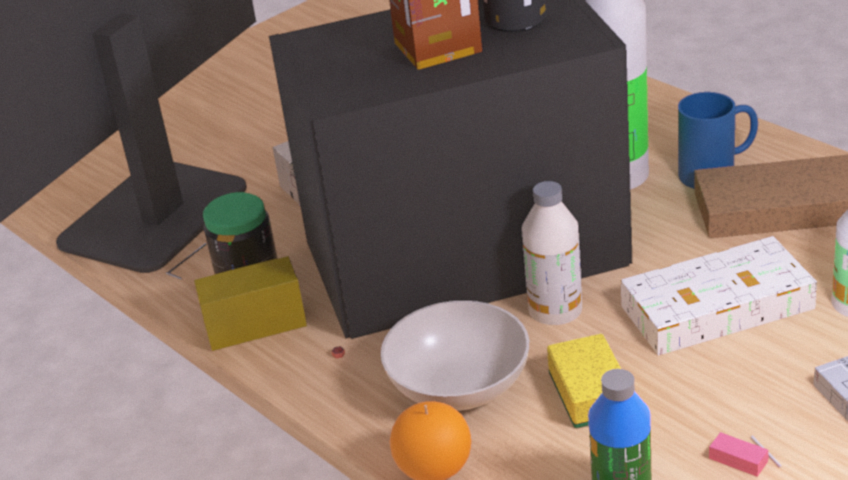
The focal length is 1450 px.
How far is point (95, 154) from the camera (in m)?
2.03
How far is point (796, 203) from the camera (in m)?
1.69
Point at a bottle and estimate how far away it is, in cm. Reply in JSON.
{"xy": [552, 258], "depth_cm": 155.9}
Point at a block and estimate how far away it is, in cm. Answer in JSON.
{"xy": [738, 454], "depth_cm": 139.4}
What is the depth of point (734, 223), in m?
1.70
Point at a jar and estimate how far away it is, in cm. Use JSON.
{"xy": [238, 232], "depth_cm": 166.9}
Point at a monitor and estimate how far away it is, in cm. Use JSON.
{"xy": [102, 91], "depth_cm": 173.9}
